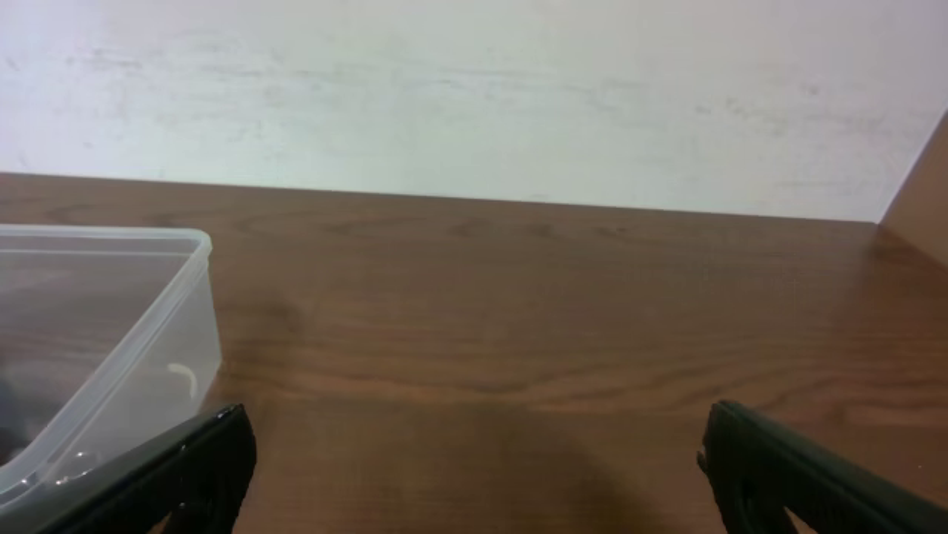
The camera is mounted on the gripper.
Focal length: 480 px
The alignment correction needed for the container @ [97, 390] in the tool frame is 6 in to the left and 2 in down.
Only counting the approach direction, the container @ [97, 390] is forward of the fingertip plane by 3 in.
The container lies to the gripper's left.
